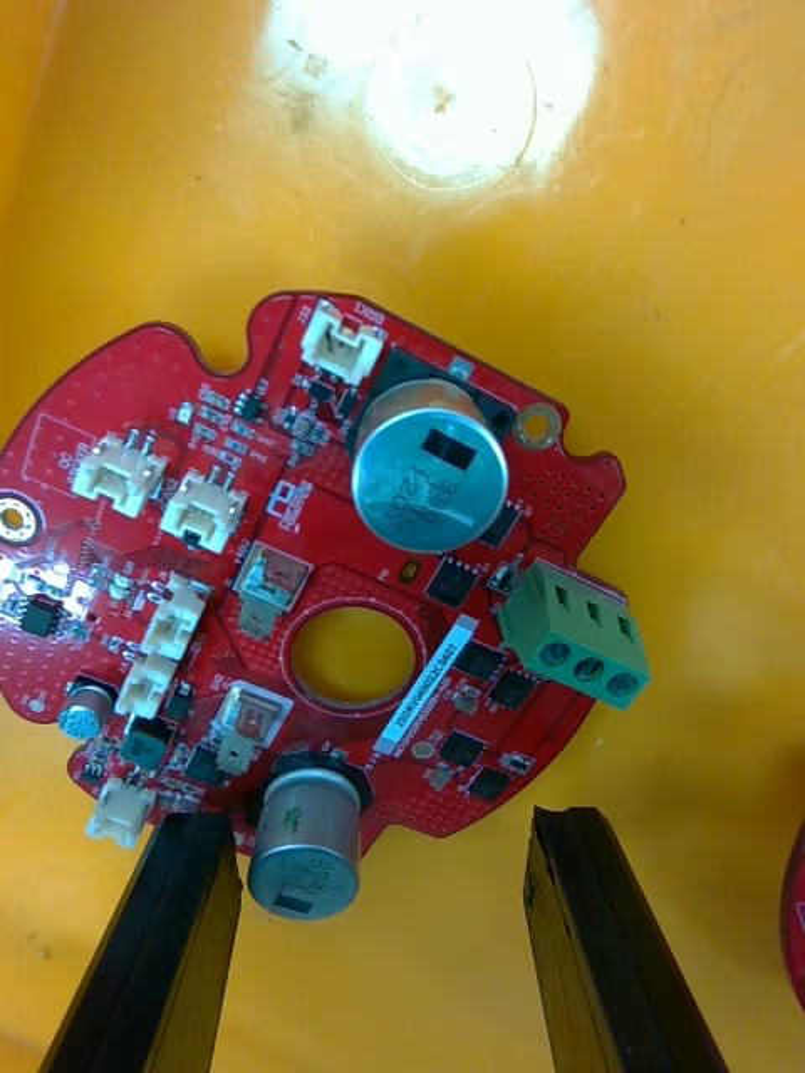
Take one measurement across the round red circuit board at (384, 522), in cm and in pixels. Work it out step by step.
Real size ~ 8.3 cm
Edge pixels: (62, 733), (562, 406)
Apparent size = sqrt((562 - 62)**2 + (733 - 406)**2) = 597 px
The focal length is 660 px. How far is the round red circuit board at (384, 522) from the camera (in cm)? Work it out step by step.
Depth = focal length * real size / apparent size = 660 * 8.3 / 597 = 9.2 cm
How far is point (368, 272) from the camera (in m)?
0.085
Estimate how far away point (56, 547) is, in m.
0.088
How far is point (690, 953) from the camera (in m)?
0.117
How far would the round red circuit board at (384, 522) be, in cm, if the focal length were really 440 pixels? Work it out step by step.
Depth = focal length * real size / apparent size = 440 * 8.3 / 597 = 6.1 cm
